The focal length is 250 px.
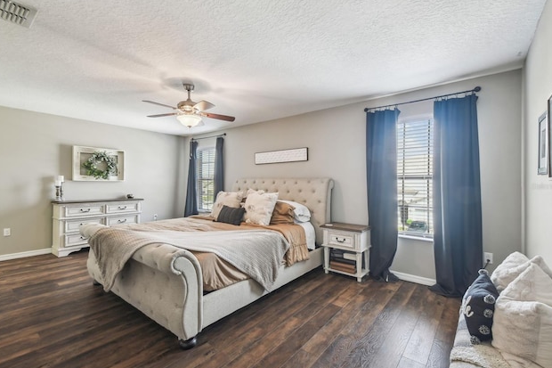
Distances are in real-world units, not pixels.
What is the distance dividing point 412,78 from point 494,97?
0.87 metres

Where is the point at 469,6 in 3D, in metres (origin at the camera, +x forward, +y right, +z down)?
(1.74, 1.34, -1.22)

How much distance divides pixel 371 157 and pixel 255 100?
1836 millimetres

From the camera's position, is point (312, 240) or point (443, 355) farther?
point (312, 240)

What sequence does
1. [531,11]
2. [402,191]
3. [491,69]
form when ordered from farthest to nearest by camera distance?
[402,191] → [491,69] → [531,11]

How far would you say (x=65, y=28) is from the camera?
2.03m

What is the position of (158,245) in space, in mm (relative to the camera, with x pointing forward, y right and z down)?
(2106, -982, 512)

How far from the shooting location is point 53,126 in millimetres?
4576

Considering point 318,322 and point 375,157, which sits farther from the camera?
point 375,157

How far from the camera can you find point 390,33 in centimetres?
204

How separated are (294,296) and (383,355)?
1183 mm

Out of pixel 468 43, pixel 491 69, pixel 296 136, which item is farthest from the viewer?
pixel 296 136

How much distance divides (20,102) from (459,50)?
583 centimetres

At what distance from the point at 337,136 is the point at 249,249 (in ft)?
7.58

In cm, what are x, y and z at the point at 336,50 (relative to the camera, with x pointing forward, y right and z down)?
(232, 56, -122)

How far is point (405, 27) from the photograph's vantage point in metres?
1.96

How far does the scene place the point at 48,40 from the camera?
2203 mm

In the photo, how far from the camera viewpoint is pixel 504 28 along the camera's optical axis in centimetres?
197

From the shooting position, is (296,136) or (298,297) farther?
(296,136)

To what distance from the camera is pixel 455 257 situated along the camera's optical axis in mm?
2867

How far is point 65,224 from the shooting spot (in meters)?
4.36

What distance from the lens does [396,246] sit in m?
3.29

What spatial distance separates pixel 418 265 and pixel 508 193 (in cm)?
129
